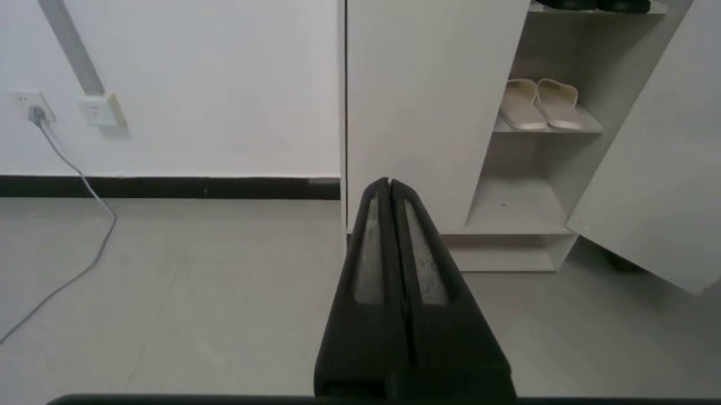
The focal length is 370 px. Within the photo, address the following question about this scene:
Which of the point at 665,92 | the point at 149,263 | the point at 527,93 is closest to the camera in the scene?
the point at 665,92

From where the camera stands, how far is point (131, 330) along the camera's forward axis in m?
0.723

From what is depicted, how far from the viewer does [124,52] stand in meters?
0.752

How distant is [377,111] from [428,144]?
104 mm

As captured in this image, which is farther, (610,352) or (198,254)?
(198,254)

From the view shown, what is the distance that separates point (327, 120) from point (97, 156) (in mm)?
578

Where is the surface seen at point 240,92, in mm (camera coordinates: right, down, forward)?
(-256, -247, 811)

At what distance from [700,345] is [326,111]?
2.973ft

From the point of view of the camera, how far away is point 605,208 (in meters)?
0.682

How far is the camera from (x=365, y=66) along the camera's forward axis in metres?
0.507

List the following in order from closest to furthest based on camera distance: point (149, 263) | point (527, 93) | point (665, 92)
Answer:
point (665, 92), point (527, 93), point (149, 263)

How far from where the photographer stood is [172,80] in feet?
2.598

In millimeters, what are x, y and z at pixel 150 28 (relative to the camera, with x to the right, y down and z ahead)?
(-404, -345, 723)

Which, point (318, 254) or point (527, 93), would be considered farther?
point (318, 254)

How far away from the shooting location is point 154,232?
0.912m

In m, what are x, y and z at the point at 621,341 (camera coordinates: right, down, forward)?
(0.526, 0.271, 0.740)

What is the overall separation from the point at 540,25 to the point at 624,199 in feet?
1.215

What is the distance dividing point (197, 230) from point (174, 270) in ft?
0.402

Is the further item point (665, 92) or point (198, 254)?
point (198, 254)

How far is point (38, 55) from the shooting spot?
75.9 centimetres

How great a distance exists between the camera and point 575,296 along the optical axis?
31.89 inches

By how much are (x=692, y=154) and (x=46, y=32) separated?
115.3cm

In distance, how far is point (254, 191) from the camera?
0.984 metres
